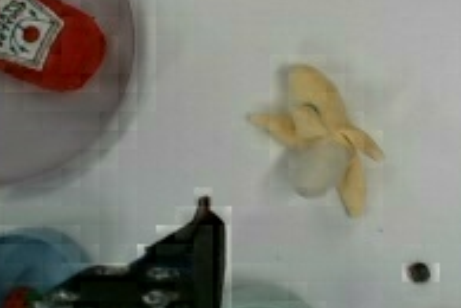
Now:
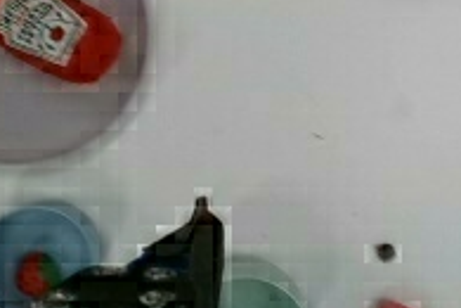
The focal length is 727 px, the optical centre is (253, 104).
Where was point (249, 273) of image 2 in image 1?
[262, 302]
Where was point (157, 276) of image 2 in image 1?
on the gripper
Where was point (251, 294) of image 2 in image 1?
out of view
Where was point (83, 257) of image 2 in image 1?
hidden
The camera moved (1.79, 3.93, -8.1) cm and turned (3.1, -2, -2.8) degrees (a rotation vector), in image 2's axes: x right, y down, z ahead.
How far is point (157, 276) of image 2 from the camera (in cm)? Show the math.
Match in image 1: it moves with the camera, so can't triangulate
Depth ≈ 12.6 cm
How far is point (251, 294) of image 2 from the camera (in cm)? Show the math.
Match in image 1: out of view, so can't triangulate
Depth ≈ 62.1 cm
